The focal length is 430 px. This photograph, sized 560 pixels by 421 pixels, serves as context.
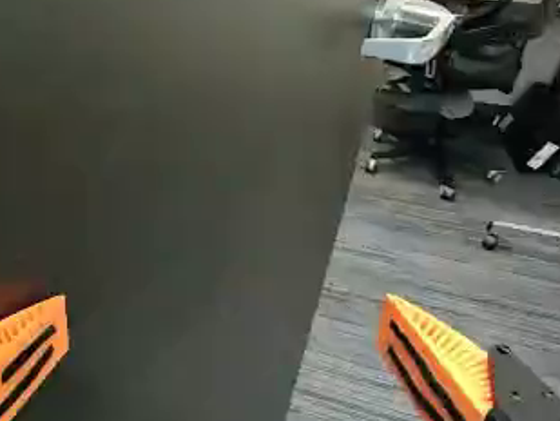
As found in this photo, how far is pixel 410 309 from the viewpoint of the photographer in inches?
6.73

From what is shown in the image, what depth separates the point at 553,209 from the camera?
2.216 metres

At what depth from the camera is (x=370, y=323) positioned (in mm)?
1459

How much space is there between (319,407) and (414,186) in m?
1.333

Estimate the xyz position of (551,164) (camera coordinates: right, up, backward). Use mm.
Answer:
(1388, 242, -2512)

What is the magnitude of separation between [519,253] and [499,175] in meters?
0.599

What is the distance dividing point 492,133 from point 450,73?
3.517 ft

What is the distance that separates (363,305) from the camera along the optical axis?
152.0 centimetres

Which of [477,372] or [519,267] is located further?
[519,267]

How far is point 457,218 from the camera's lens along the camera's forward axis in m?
2.041

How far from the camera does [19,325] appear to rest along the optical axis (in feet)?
0.491

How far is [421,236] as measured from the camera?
1892mm

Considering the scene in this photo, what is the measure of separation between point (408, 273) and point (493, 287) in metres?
0.293

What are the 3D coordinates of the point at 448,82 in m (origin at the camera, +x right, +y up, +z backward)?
(0.704, 0.549, -1.996)

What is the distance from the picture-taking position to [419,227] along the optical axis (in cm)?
194.4

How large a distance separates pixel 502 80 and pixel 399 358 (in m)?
2.174

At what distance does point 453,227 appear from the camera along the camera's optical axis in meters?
1.978

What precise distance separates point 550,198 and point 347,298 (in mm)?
1340

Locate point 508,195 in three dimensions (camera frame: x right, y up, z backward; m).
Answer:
(1.067, 0.075, -2.274)

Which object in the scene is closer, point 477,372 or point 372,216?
point 477,372
